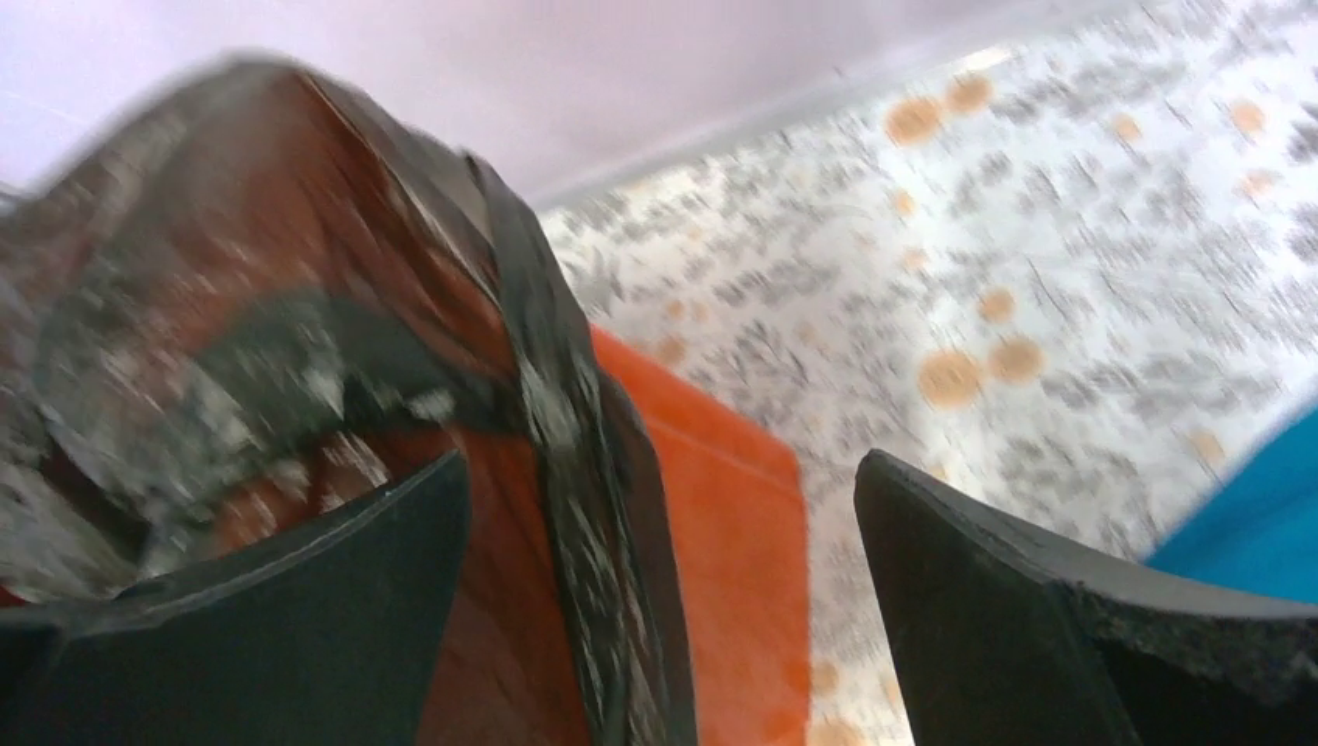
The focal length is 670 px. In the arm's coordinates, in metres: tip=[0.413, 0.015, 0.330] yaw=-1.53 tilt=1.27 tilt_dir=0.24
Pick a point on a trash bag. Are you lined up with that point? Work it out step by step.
Trash bag: pixel (289, 311)
Going straight down, the gripper lands at: (962, 559)
Offset right in the image ≈ -0.059 m
Offset up in the image ≈ 0.030 m
Image right, in the arm's axes = (cos(yaw), sin(yaw)) = (cos(-1.53), sin(-1.53)) = (0.041, -0.999)
Image up, in the arm's axes = (-sin(yaw), cos(yaw)) = (0.999, 0.041)
Move = offset right × image right + offset up × image up = -0.059 × (0.041, -0.999) + 0.030 × (0.999, 0.041) = (0.028, 0.060) m
Target = tip + move = (0.413, 0.015) + (0.028, 0.060) = (0.441, 0.075) m
Length of the move = √(0.028² + 0.060²) = 0.066 m
Lined up (within 0.02 m)? 0.066 ≥ 0.02, so no
